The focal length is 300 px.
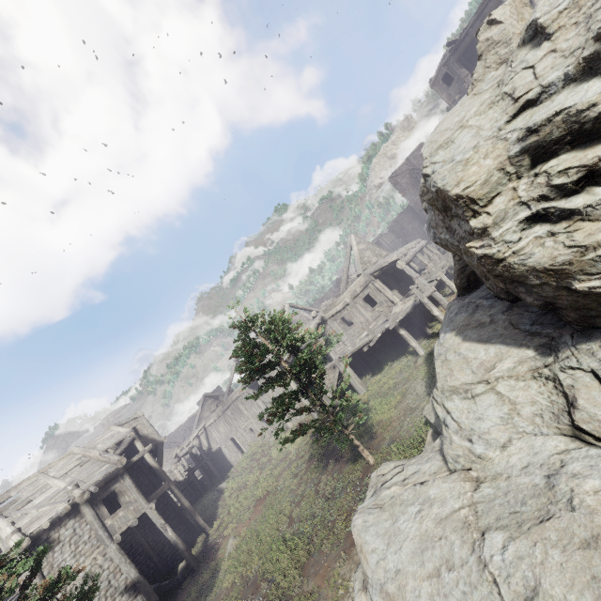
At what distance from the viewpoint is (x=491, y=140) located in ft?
14.3

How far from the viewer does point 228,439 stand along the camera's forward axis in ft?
108

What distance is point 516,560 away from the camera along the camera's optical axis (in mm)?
3600

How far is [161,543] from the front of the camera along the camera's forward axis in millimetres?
20328

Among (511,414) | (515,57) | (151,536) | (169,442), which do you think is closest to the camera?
(515,57)

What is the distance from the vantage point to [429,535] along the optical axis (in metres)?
4.79

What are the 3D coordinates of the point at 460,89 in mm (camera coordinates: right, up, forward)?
(13487, 17758, 25312)

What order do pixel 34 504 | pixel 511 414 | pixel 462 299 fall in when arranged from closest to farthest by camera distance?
pixel 511 414 < pixel 462 299 < pixel 34 504

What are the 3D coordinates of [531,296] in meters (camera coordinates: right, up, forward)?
(3.58, 0.07, 4.65)

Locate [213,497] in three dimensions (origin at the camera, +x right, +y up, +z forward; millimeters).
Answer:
(-7633, -17288, 26406)

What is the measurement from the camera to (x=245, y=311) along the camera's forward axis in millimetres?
12570

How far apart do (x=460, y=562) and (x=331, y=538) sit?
6.70 m

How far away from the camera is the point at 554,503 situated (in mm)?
3766

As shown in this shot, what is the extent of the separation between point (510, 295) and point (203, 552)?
22269 mm

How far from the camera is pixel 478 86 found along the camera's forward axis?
4.91 metres

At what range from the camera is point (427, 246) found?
27.7 m

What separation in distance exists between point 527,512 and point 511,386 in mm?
1994

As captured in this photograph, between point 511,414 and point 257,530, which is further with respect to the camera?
point 257,530

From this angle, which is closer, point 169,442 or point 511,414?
point 511,414

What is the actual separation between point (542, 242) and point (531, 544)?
374 centimetres

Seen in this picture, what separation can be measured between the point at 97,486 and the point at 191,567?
22.7ft

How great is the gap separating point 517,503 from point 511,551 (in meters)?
0.72

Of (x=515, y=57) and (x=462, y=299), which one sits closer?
(x=515, y=57)
